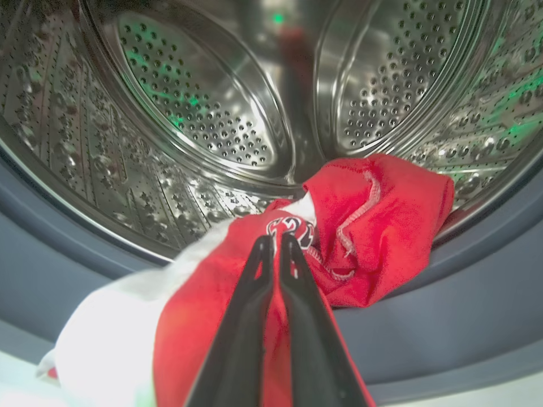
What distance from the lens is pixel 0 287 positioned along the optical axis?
0.140 m

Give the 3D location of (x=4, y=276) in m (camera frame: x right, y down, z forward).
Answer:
(-0.143, 0.039, 0.143)

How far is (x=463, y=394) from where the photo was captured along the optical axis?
0.367 ft

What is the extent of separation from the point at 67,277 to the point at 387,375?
19.1cm

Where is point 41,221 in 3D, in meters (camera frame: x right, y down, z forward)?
(-0.150, 0.012, 0.177)

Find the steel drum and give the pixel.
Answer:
(197, 102)

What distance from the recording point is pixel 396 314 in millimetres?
151

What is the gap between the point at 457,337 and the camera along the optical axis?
4.83 inches

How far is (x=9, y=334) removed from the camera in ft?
0.440

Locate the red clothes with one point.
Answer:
(378,226)

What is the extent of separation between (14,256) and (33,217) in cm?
3.2

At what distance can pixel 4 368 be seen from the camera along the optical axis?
13.1cm

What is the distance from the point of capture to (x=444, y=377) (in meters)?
0.119

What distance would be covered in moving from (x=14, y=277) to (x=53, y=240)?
0.036m

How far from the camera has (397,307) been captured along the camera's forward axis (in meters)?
0.153
